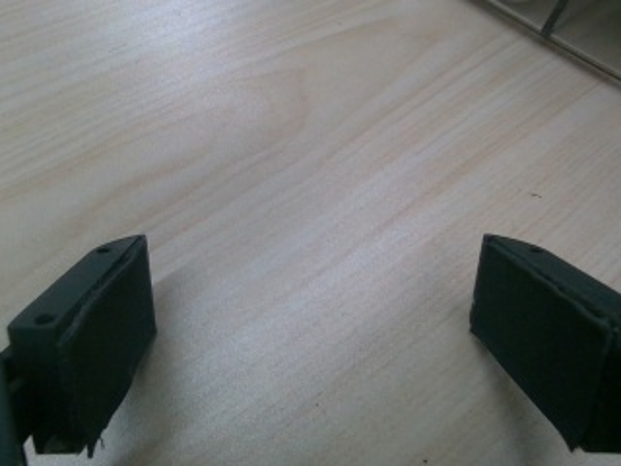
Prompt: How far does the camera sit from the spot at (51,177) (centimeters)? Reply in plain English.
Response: The spot at (51,177) is at a depth of 11.9 cm.

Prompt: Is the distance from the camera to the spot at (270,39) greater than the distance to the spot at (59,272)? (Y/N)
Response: Y

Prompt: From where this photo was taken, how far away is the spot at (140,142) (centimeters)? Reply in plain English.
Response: The depth at the spot at (140,142) is 12.8 cm.

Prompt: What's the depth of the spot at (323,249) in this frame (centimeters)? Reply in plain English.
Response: From where the picture was taken, the spot at (323,249) is about 11.5 cm away.

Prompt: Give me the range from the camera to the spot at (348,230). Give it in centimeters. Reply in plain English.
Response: The distance between the lens and the spot at (348,230) is 11.9 cm.

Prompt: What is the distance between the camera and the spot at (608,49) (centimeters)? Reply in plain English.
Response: From the lens, the spot at (608,49) is about 15.9 cm away.

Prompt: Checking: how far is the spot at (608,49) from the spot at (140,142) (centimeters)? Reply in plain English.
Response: Between the spot at (608,49) and the spot at (140,142), the distance is 16.6 cm.

